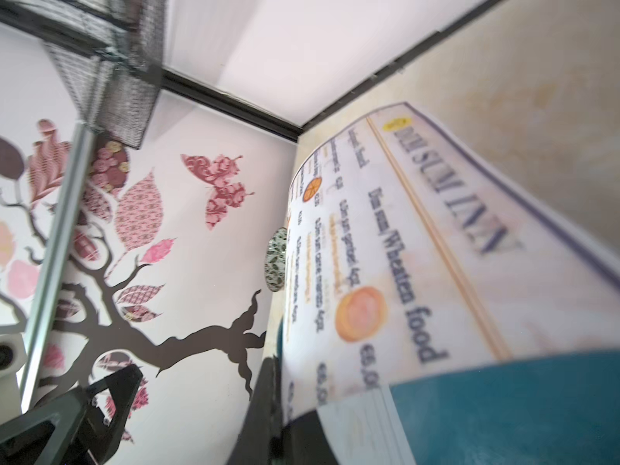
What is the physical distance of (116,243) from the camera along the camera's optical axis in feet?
1.64

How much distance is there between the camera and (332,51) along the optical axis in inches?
16.36

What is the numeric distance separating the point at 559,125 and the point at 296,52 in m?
0.36

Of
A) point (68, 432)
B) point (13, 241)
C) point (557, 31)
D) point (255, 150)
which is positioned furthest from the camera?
point (255, 150)

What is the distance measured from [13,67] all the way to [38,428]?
59.5 cm

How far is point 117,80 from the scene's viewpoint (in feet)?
1.51

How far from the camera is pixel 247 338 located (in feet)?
2.15

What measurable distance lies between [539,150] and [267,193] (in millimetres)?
528

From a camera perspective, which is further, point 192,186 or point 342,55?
point 192,186

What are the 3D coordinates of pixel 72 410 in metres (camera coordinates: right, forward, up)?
(-0.165, 0.167, -0.116)

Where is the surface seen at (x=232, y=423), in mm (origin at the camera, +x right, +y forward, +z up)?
(-195, 640, -440)

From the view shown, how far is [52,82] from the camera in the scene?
44.0 centimetres

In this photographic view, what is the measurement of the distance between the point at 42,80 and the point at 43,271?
33.7 centimetres

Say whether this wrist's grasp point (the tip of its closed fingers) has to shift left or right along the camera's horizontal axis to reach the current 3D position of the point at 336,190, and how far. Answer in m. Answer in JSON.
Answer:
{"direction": "right", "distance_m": 0.021}

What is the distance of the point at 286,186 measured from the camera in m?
0.69

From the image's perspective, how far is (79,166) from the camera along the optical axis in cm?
43.9

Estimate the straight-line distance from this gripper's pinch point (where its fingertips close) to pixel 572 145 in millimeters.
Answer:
270

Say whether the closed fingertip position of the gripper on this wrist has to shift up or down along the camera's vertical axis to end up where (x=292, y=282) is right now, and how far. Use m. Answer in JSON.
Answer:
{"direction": "up", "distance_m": 0.031}

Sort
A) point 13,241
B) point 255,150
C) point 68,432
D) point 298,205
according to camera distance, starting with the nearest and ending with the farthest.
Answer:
point 298,205, point 68,432, point 13,241, point 255,150

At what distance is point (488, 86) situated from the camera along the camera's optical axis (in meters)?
0.28

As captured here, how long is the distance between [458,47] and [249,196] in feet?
1.56

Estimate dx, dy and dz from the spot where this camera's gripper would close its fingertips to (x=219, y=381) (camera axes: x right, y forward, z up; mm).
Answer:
(-211, 525, -289)

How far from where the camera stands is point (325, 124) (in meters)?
0.55

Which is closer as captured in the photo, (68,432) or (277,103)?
(68,432)

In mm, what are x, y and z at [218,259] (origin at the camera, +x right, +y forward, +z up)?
(-223, 611, -61)

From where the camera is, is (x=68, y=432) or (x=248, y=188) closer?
(x=68, y=432)

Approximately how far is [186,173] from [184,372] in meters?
0.43
